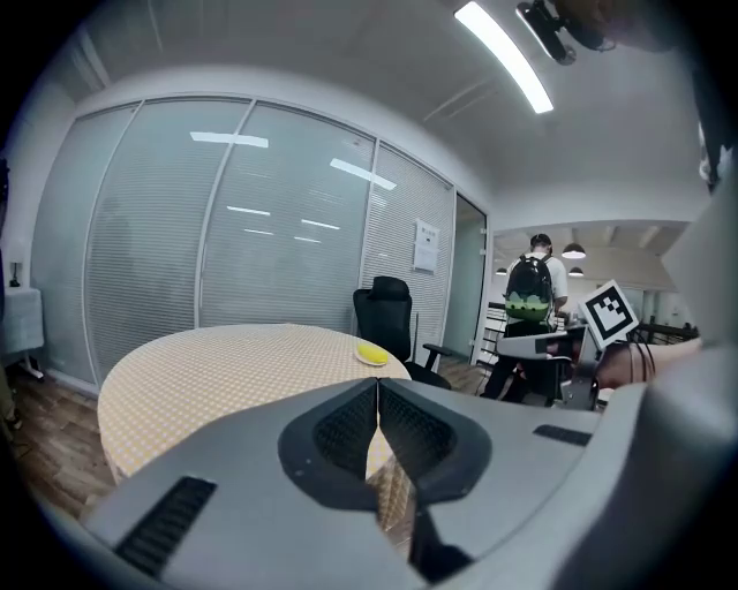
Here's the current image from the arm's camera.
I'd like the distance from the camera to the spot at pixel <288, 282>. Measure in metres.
1.065

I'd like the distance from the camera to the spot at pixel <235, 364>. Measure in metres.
0.439

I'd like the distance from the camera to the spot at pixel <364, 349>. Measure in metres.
0.674

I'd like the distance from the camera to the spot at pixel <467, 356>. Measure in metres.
2.417

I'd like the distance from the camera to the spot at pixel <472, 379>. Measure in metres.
1.943

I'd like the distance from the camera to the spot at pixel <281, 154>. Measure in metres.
0.925

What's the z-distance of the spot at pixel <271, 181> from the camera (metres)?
0.926

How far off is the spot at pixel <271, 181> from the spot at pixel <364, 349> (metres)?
1.172

